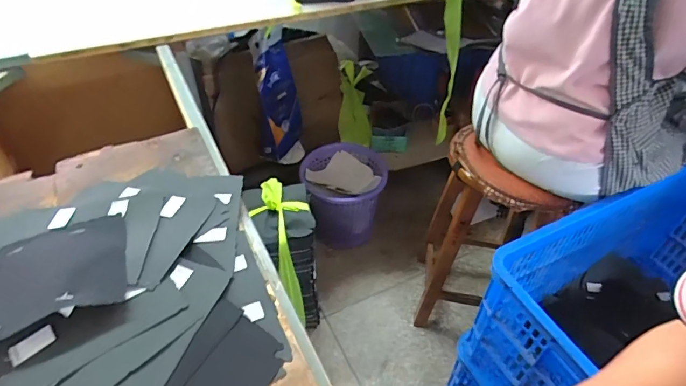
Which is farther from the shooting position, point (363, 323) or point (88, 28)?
point (88, 28)

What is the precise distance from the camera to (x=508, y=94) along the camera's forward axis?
80.7 cm

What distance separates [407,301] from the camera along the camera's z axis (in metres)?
1.376

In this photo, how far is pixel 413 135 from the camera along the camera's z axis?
5.179 feet

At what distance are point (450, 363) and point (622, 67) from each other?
35.25 inches

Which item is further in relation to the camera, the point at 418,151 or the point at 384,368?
the point at 418,151

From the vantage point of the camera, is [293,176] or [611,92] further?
[293,176]

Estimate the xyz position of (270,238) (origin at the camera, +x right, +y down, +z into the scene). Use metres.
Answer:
(-0.176, 0.109, 1.034)

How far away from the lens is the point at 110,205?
0.572 m

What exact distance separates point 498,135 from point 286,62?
851 millimetres

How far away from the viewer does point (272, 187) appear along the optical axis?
109.6 cm

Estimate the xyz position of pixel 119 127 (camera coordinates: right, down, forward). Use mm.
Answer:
(-648, -190, 1237)

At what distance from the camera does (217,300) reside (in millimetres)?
458

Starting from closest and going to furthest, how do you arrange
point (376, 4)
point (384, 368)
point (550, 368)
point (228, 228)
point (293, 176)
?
point (228, 228), point (550, 368), point (376, 4), point (384, 368), point (293, 176)

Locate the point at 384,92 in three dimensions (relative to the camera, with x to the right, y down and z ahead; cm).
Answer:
(19.2, -46.3, 196.2)

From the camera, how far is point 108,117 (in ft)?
3.994

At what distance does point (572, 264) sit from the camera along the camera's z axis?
920 mm

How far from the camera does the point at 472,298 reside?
120.8cm

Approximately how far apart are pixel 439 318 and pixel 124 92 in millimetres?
1138

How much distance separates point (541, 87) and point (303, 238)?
1.975 feet

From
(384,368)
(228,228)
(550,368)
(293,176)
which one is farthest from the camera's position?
(293,176)

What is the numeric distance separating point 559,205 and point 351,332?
2.366 ft

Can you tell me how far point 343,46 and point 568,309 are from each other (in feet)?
6.286
